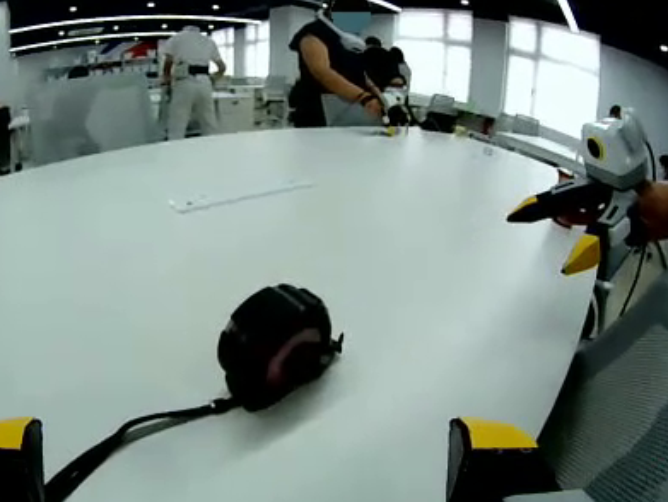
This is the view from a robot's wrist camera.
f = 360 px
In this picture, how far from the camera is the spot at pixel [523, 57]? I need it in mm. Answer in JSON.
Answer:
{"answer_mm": 4589}
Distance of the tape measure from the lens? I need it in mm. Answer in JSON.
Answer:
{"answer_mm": 229}
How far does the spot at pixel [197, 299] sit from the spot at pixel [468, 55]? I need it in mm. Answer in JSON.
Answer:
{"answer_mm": 6280}
